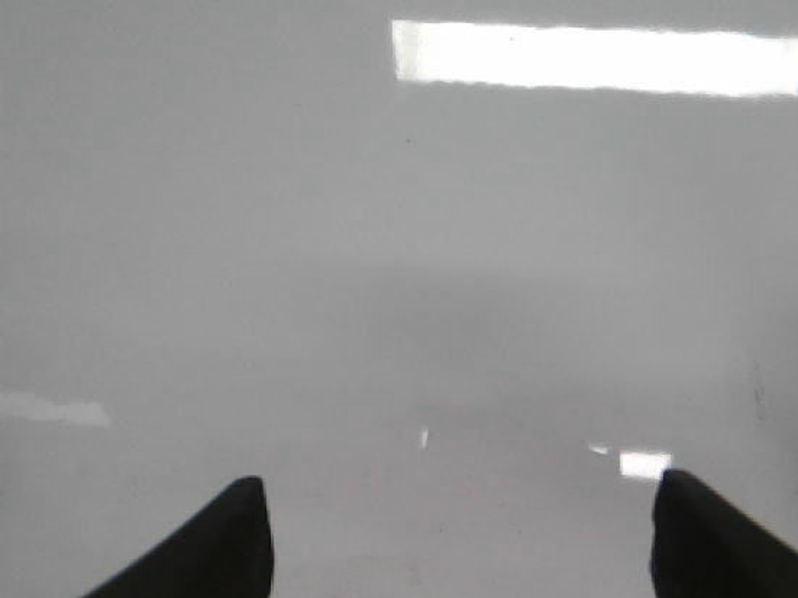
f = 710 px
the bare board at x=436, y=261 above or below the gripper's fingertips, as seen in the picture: above
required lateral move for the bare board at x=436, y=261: left
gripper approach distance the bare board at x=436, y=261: 0.18 m
